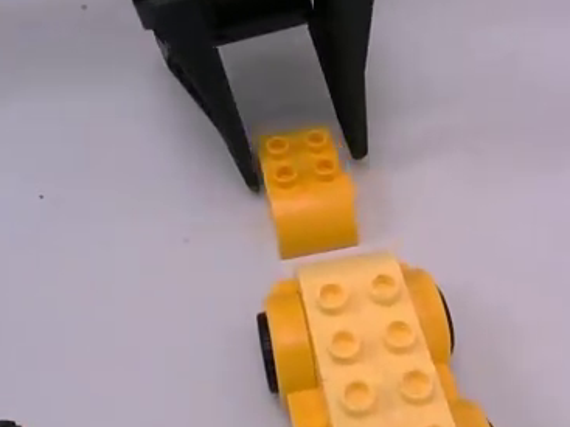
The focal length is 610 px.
which of the spot at pixel column 345, row 424 and the spot at pixel column 533, row 385 does the camera see from farther away
a. the spot at pixel column 345, row 424
b. the spot at pixel column 533, row 385
b
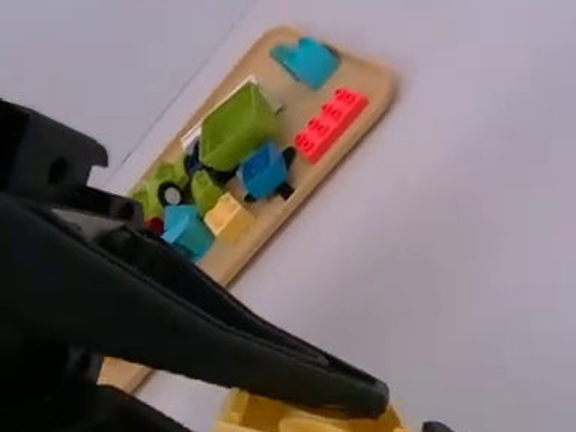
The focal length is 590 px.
which of the spot at pixel column 221, row 173 and the spot at pixel column 566, row 199 does the camera see from farther away
a. the spot at pixel column 221, row 173
b. the spot at pixel column 566, row 199
a
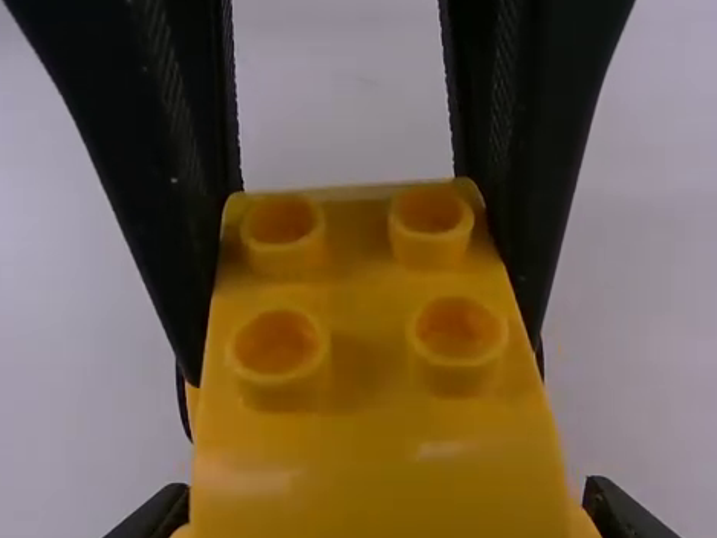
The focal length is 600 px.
which of the spot at pixel column 356, row 181 and the spot at pixel column 679, row 66 does the camera see from farther away
a. the spot at pixel column 679, row 66
b. the spot at pixel column 356, row 181
a
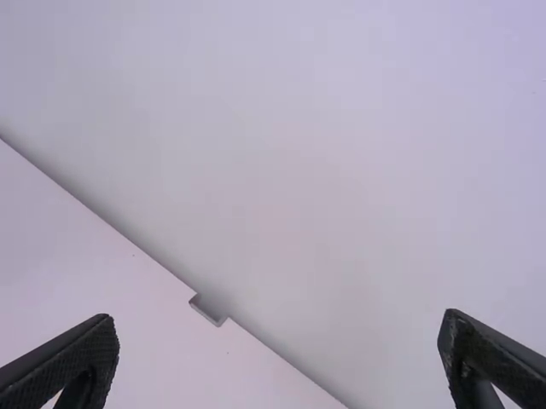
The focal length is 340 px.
which of the spot at pixel column 72, row 313 and the spot at pixel column 31, row 76 does the camera see from farther away
a. the spot at pixel column 31, row 76
b. the spot at pixel column 72, row 313
a
